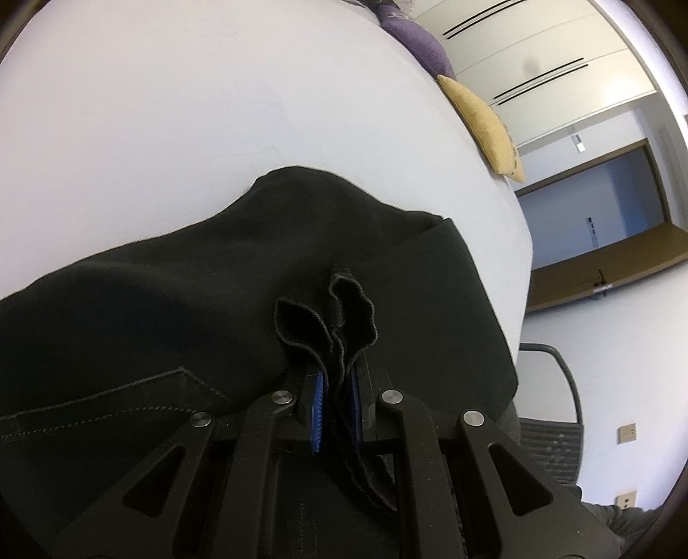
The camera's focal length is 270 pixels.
I'd like the distance from the camera to the white bed at column 214, row 107.
A. 13.6cm
B. 6.8cm
A.
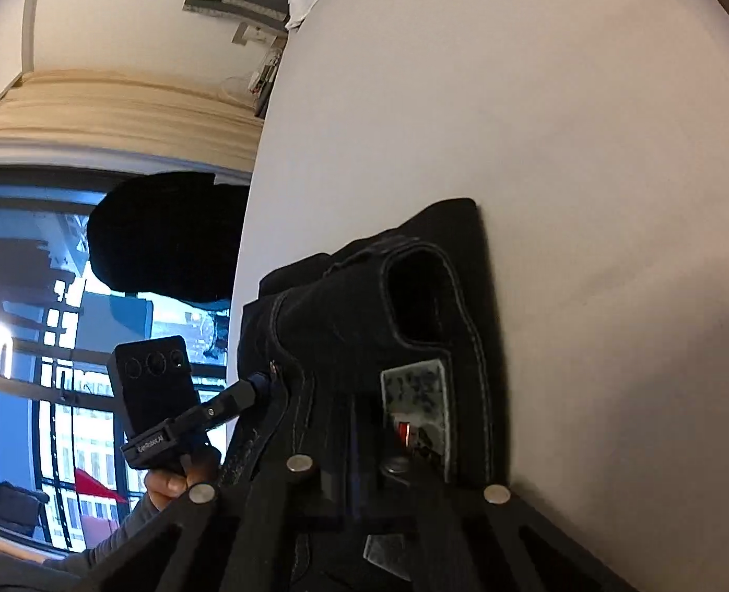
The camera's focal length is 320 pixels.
I'd like the distance from the camera to the bed at column 562, row 165.
A. 7.8cm
B. 14.7cm
A.
